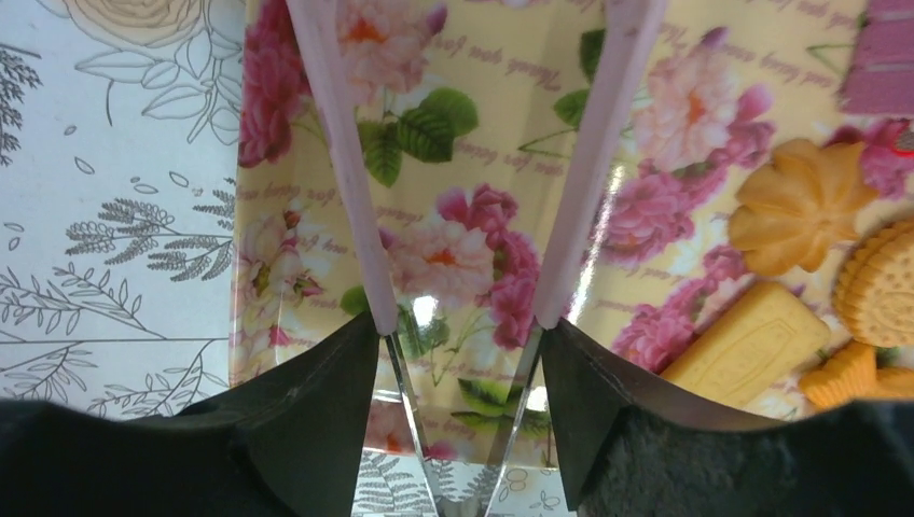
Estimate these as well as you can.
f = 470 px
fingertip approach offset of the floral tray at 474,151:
2.6 cm
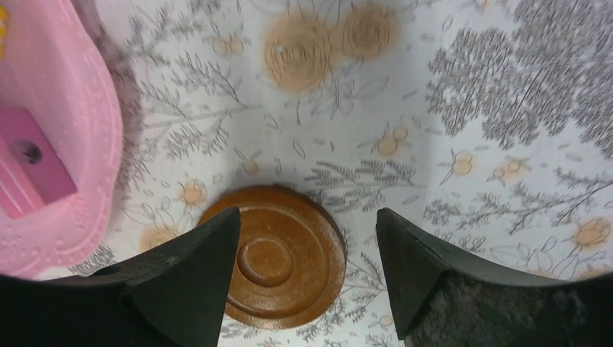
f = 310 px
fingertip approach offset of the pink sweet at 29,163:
5.3 cm
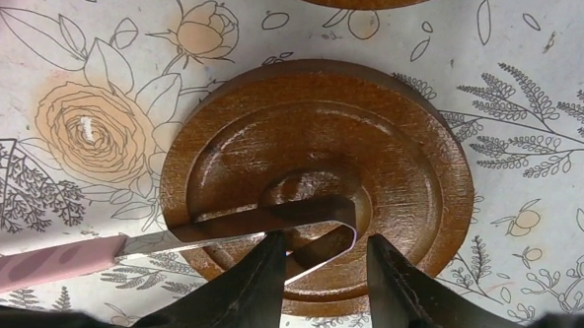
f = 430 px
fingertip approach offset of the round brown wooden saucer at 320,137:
1.9 cm
